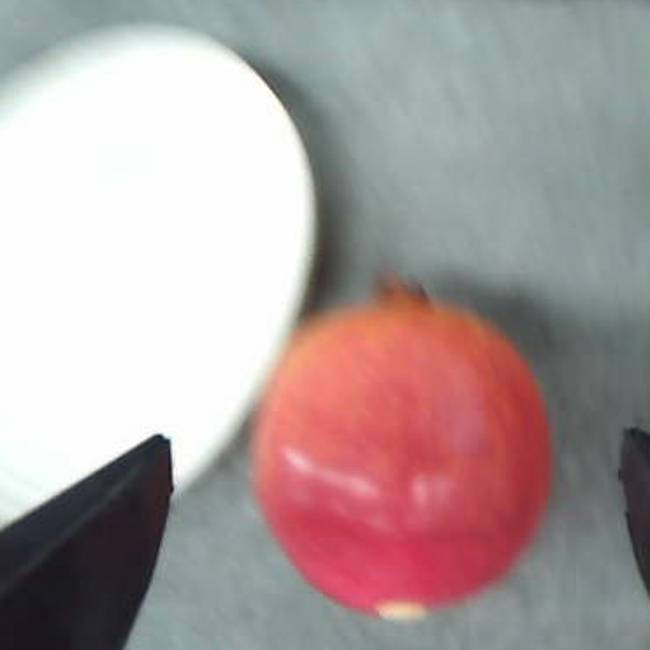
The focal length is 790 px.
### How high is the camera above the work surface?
23.5cm

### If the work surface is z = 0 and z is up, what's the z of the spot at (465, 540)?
5.7cm

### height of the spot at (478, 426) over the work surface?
6.1cm

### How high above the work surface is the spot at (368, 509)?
6.8cm

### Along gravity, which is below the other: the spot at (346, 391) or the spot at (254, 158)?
The spot at (254, 158)

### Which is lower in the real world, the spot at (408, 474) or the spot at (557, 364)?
The spot at (557, 364)

